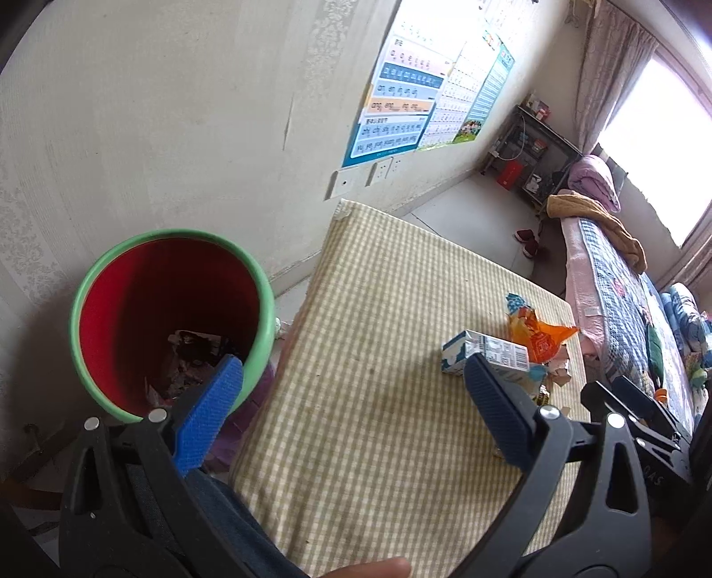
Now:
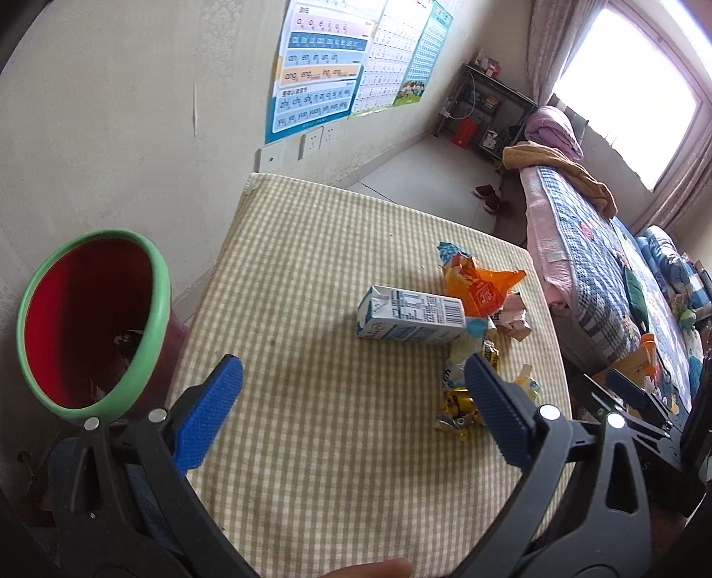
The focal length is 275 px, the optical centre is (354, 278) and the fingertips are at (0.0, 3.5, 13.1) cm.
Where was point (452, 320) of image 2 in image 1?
[520, 365]
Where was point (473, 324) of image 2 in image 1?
[534, 369]
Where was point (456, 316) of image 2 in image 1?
[523, 362]
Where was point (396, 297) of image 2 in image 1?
[482, 342]
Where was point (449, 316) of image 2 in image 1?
[518, 361]
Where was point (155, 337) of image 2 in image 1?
[263, 355]
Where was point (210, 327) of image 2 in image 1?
[312, 351]
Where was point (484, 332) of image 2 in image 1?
[543, 377]
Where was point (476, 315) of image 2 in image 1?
[535, 361]
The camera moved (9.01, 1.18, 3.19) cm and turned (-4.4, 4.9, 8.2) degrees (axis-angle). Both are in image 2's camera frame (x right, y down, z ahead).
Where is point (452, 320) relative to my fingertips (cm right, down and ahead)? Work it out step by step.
Same point in image 1: (520, 365)
Lens distortion: too large to triangulate
Depth by eye ≈ 27.8 cm
Right of the camera ≈ 10.5 cm
Down from the camera ≈ 4.5 cm
Offset = (right, down, depth) - fingertips = (10.5, 4.5, 27.8) - (0.0, 3.5, 13.1) = (10.5, 1.0, 14.7) cm
Between the fingers? no
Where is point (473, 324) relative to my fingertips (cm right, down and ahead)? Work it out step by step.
Same point in image 1: (534, 369)
Lens distortion: too large to triangulate
Depth by eye ≈ 27.9 cm
Right of the camera ≈ 13.0 cm
Down from the camera ≈ 5.0 cm
Offset = (right, down, depth) - fingertips = (13.0, 5.0, 27.9) - (0.0, 3.5, 13.1) = (13.0, 1.5, 14.8) cm
Between the fingers? no
